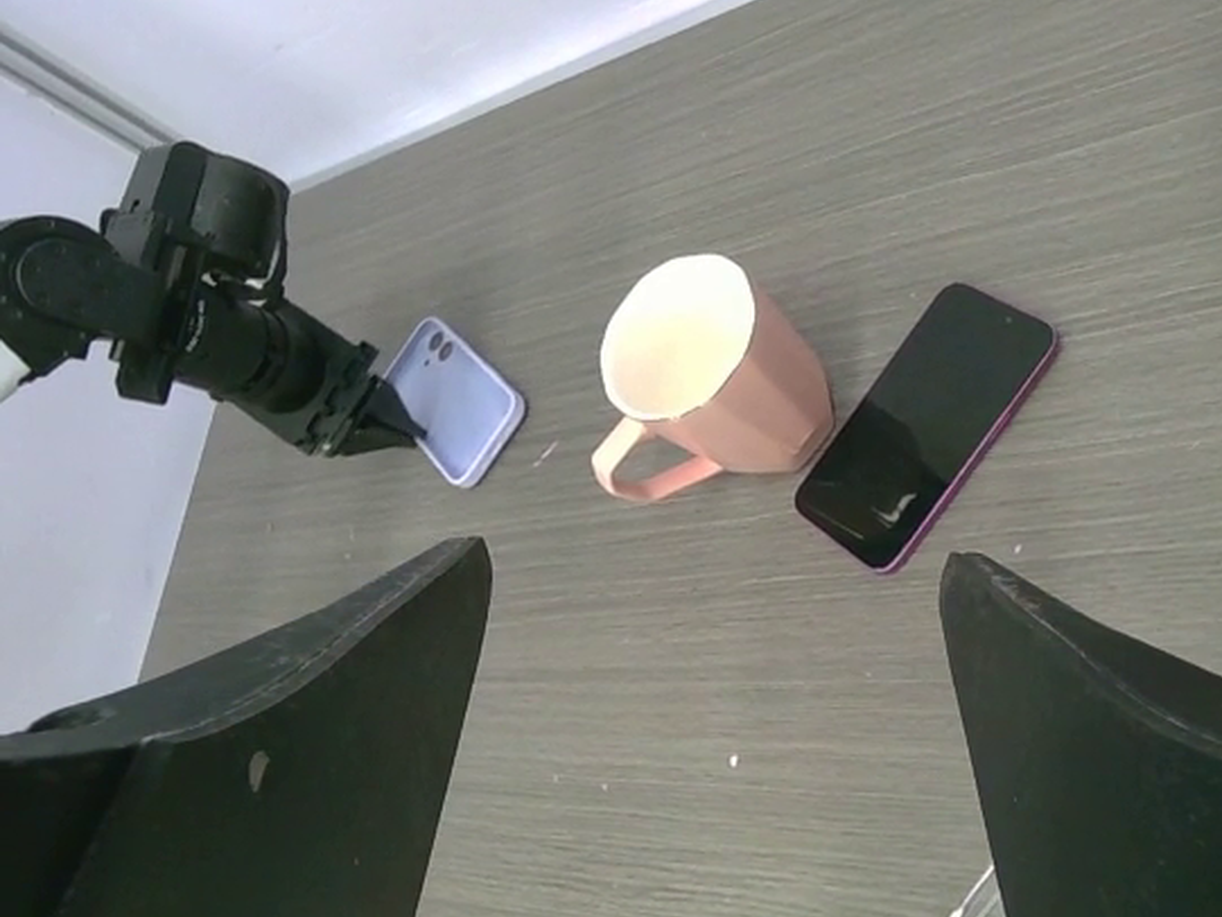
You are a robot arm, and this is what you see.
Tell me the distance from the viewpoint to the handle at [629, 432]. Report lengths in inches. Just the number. 16.1
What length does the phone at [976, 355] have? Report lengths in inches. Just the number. 5.6
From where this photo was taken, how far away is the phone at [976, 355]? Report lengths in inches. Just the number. 17.1
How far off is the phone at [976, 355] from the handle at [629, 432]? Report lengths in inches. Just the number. 6.8
